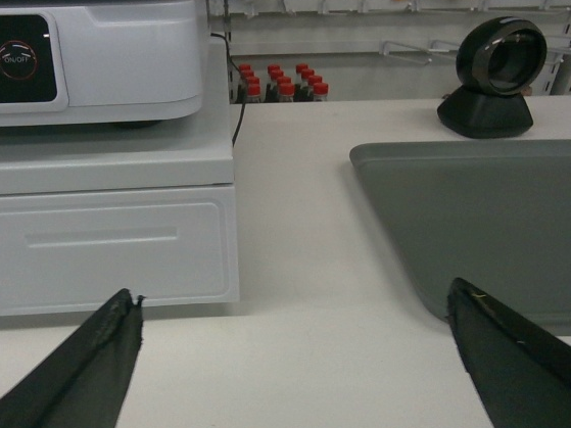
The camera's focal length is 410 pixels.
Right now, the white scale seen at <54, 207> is 15.8 centimeters from the gripper tips.
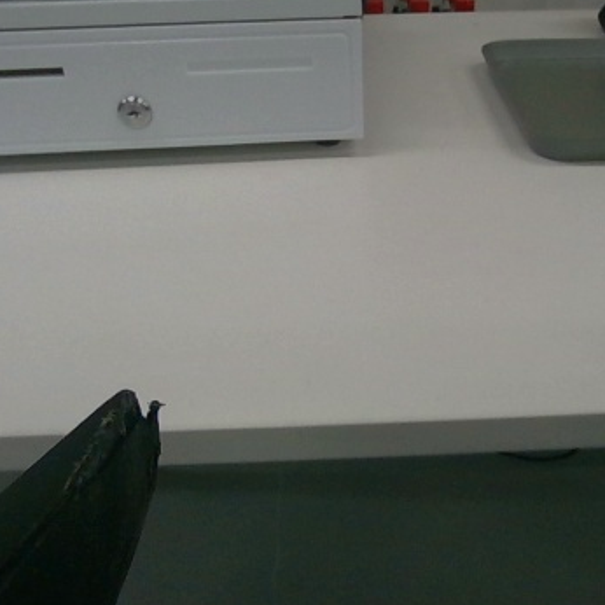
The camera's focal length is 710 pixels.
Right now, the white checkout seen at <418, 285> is 26.8 centimeters from the gripper tips.
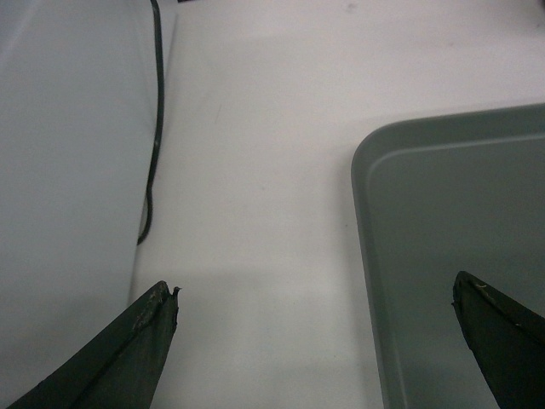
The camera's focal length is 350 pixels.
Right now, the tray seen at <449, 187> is 12.4 centimeters from the gripper tips.
